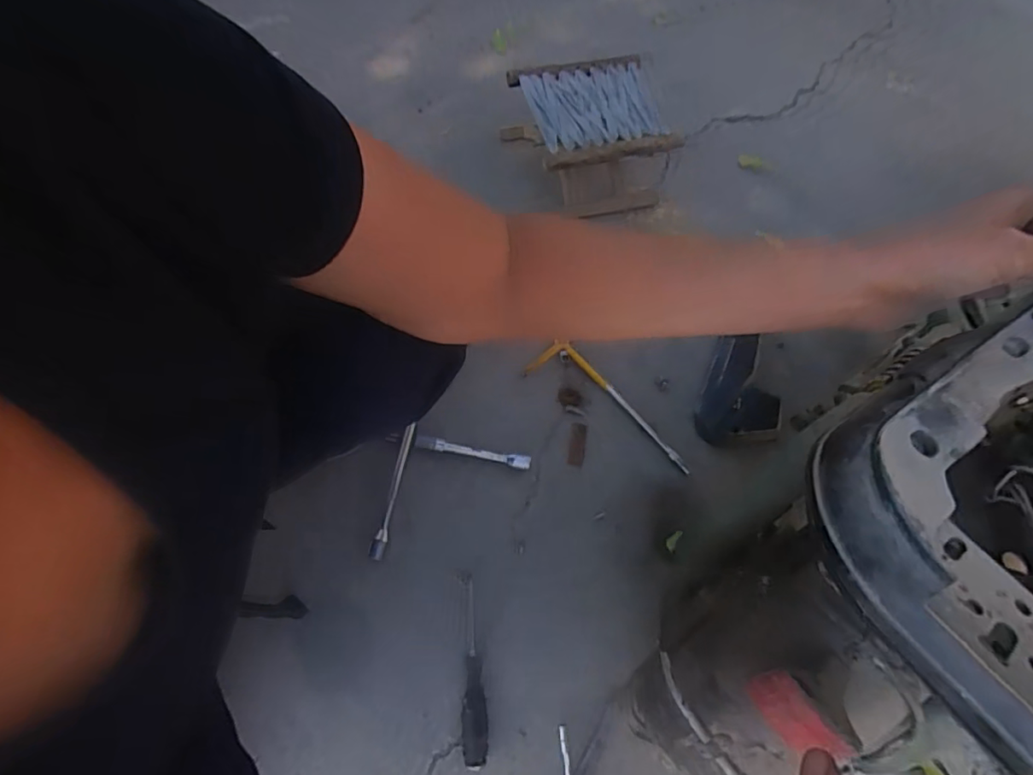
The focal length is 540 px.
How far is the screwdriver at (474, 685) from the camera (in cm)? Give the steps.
Edges: (469, 575), (468, 768)
True span parallel to the image plane ≈ 23.7 cm
Span in the image = √((469 - 468)² + (768 - 575)²) = 193 px
Distance = focal length × true span / span in the image = 540 × 23.7 / 193 = 66.3 cm
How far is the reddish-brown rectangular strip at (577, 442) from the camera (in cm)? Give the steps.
Edges: (580, 422), (574, 466)
True span parallel to the image plane ≈ 6.7 cm
Span in the image = √((580 - 574)² + (466 - 422)²) = 44 px
Distance = focal length × true span / span in the image = 540 × 6.7 / 44 = 82.2 cm
